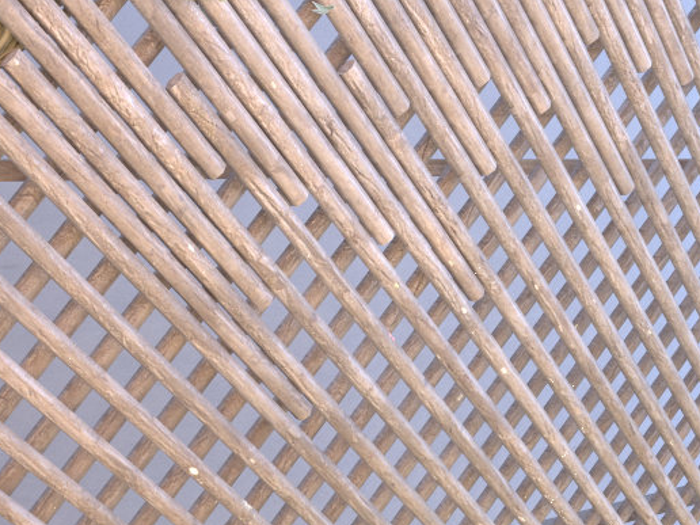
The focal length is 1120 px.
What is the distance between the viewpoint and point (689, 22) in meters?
2.48

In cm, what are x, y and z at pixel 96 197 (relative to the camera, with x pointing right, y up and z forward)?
(-36, 8, 168)

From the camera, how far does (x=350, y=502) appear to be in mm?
2010

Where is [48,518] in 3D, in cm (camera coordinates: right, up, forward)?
(-48, -39, 172)

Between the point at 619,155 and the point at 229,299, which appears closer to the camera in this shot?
the point at 229,299

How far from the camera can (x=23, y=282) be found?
5.52ft

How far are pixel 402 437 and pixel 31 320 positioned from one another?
74 centimetres

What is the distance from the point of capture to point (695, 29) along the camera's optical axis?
8.12ft

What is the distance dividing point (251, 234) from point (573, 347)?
2.50 ft

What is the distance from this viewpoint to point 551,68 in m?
2.18

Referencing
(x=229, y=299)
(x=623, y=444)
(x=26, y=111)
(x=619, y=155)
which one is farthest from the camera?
(x=623, y=444)

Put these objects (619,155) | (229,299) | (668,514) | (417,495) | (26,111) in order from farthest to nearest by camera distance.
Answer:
1. (668,514)
2. (619,155)
3. (417,495)
4. (229,299)
5. (26,111)

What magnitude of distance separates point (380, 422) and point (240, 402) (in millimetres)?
1795

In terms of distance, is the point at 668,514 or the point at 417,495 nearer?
the point at 417,495

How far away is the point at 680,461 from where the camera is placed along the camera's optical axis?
2.59m

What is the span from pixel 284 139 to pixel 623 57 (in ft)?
2.49

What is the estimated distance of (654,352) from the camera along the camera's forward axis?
2464 millimetres

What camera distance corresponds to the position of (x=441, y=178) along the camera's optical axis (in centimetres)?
215

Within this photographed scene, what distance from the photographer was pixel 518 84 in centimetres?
214

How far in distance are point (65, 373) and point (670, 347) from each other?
2290 millimetres

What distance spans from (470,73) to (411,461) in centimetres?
68

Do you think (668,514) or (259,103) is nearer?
(259,103)

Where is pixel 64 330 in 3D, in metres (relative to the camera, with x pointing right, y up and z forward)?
(-0.43, -0.10, 1.72)
